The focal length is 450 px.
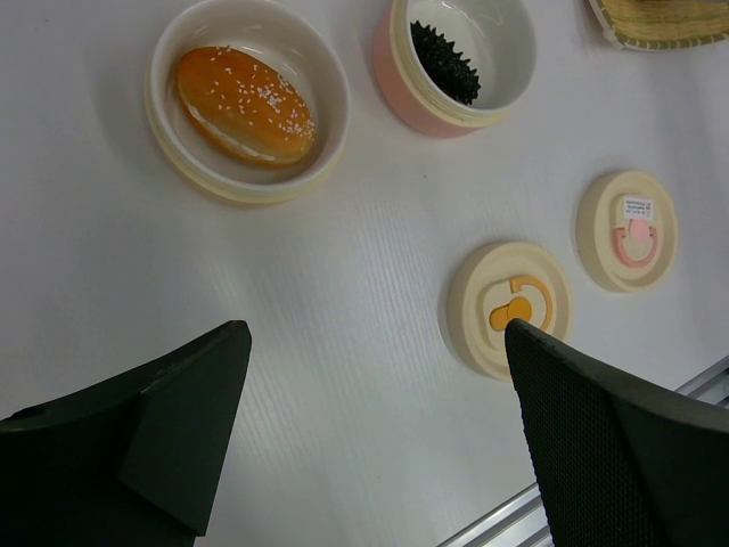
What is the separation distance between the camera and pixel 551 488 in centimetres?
11.0

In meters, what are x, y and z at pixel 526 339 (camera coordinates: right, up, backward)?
(0.045, -0.019, -0.129)

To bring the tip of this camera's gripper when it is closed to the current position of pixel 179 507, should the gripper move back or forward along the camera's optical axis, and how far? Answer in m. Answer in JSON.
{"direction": "back", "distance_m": 0.049}

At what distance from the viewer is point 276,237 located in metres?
0.300

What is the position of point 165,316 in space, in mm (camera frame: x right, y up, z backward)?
(-126, -26, -274)

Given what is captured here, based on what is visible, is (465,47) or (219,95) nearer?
(219,95)

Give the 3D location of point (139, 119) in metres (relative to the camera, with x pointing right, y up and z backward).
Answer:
(-0.140, 0.094, -0.268)

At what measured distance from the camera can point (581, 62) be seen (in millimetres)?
409

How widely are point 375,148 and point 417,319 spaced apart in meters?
0.132

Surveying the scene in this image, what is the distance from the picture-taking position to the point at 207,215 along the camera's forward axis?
28.3 cm

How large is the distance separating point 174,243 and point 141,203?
0.099 ft

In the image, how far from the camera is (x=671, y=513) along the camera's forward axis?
0.065 metres

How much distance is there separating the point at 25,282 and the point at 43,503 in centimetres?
23.6

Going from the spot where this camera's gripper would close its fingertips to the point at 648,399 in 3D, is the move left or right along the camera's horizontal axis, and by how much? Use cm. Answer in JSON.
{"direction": "right", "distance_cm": 5.0}

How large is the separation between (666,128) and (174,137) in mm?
474

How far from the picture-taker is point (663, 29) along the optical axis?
0.443m

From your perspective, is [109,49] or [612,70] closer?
[109,49]

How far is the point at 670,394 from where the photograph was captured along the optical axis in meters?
0.085

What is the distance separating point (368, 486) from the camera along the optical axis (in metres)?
0.325

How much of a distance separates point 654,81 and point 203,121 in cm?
44.7

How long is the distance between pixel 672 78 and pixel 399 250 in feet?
1.210

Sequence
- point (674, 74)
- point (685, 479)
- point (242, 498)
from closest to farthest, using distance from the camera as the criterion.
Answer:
point (685, 479) < point (242, 498) < point (674, 74)

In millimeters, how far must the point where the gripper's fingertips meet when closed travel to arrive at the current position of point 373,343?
181

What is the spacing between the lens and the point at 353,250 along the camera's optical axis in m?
0.322

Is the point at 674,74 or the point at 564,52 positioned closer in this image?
the point at 564,52

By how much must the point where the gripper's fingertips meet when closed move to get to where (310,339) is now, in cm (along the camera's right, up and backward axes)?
(-4.3, -2.6, -16.0)

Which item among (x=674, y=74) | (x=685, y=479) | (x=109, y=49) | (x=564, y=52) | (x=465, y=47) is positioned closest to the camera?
(x=685, y=479)
